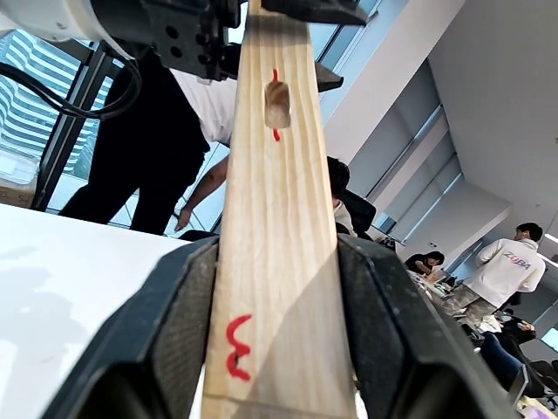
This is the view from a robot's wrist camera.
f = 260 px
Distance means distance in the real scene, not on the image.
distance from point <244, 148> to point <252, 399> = 9 cm.
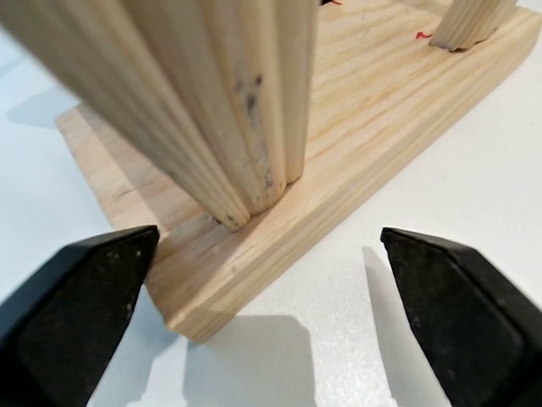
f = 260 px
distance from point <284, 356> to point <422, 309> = 5 cm.
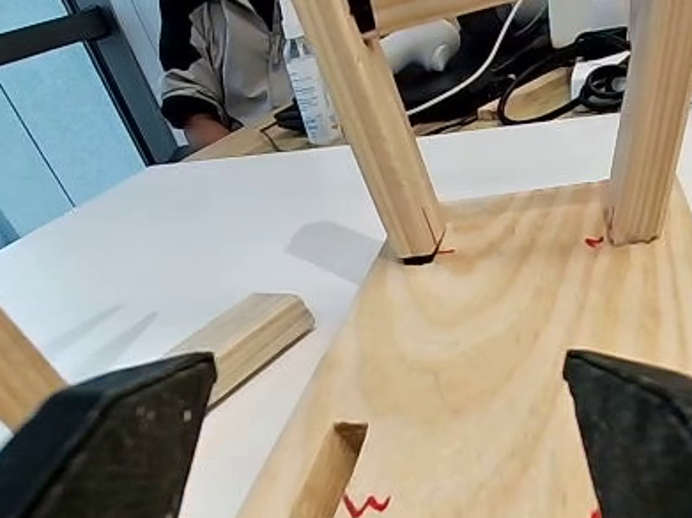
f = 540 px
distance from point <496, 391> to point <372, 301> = 8 cm.
